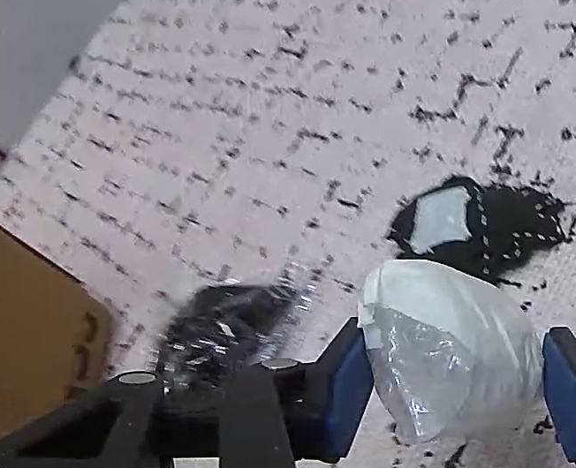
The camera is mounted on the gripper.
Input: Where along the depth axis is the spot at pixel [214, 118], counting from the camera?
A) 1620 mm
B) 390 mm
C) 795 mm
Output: B
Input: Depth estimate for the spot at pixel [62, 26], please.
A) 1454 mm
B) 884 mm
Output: A
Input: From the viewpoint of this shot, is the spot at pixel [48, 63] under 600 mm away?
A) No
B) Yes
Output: A
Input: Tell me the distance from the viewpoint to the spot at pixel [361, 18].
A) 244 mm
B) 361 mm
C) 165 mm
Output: B
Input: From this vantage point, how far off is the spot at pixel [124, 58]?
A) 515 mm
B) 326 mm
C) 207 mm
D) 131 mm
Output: A
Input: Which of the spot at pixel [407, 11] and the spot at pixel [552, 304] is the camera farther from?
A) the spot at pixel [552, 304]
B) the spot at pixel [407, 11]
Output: B
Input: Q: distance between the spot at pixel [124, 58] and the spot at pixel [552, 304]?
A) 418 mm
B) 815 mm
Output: A
